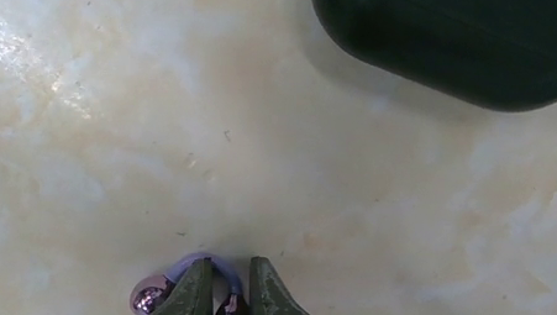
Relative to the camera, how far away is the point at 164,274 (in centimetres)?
14.9

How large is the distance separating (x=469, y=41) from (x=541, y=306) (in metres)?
0.091

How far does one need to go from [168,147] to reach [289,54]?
3.9cm

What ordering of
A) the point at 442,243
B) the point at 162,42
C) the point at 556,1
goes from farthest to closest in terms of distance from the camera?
the point at 442,243
the point at 162,42
the point at 556,1

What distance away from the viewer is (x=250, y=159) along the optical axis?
0.140 metres

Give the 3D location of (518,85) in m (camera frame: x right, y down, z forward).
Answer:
(0.050, -0.015, 0.116)

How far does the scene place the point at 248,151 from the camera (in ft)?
0.457

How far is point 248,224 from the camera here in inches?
5.73

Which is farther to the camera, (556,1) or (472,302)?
(472,302)

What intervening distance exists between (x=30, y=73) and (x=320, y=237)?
87 mm

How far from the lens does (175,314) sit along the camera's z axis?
0.100 metres

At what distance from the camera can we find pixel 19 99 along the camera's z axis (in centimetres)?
13.2

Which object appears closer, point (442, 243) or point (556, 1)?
point (556, 1)

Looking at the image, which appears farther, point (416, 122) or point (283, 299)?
point (416, 122)

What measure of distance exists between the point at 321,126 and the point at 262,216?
0.029m

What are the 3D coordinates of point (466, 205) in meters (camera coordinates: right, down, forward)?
(0.051, 0.013, 0.147)

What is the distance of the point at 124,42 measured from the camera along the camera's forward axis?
0.424 feet

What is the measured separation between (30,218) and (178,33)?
0.065m

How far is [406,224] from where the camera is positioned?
0.148 meters

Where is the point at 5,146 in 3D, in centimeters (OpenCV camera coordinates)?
(-7.1, -0.3, 13.5)

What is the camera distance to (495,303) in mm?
157

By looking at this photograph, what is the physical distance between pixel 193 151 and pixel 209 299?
4.4 centimetres

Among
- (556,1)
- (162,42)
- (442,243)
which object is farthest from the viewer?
(442,243)
